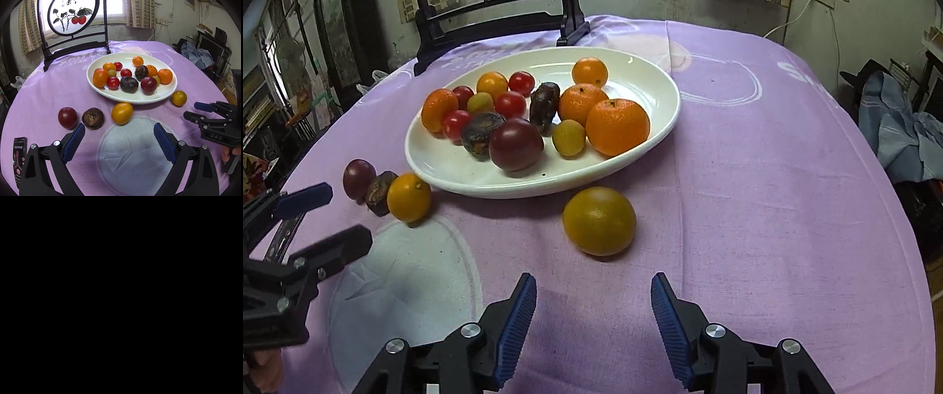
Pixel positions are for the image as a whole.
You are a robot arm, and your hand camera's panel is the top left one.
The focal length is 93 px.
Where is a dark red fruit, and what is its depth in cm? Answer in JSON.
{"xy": [67, 118], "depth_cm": 14.7}
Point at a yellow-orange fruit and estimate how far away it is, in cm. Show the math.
Pixel: (122, 113)
Opposite edges: (116, 123), (127, 102)
Apparent span = sqrt((127 - 116)^2 + (123 - 102)^2) = 24 px
Physical span ≈ 4.1 cm
Distance from the camera = focal length * physical span / apparent span = 93 * 4.1 / 24 = 15.9 cm
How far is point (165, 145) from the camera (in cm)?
7.5
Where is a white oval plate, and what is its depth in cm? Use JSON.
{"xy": [168, 93], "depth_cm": 17.3}
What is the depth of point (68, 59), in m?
0.38
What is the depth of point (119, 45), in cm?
47.0
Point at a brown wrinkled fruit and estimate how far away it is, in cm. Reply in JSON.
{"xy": [93, 118], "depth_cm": 16.0}
